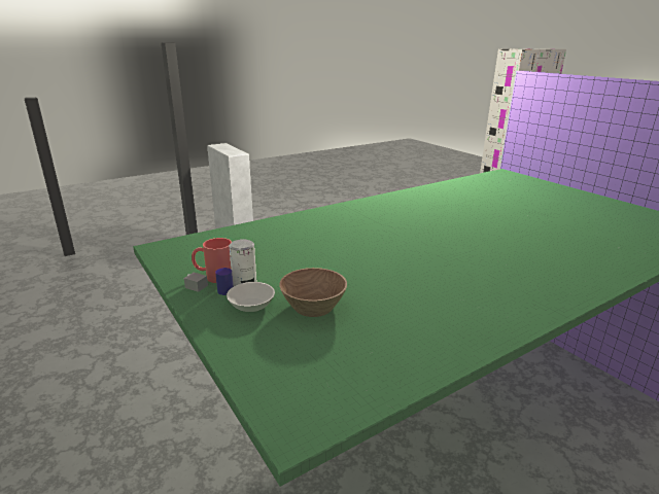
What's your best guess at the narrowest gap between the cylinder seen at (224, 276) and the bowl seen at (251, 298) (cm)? 2.9cm
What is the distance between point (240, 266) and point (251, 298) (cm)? 9.3cm
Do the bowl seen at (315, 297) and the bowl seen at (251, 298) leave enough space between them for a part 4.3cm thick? no
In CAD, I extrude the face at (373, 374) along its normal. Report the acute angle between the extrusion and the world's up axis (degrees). 0 deg
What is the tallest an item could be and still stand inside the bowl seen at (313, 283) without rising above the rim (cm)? 5.9cm
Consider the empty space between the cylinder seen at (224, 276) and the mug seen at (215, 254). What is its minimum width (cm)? 2.7cm
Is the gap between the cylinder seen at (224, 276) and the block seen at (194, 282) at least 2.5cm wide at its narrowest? yes
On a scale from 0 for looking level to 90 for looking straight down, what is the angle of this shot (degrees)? 25 deg
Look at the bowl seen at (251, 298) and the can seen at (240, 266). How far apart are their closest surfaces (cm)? 2.7cm
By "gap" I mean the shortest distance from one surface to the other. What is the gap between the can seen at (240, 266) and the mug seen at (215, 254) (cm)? 1.4cm
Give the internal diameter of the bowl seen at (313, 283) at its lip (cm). 15.9cm
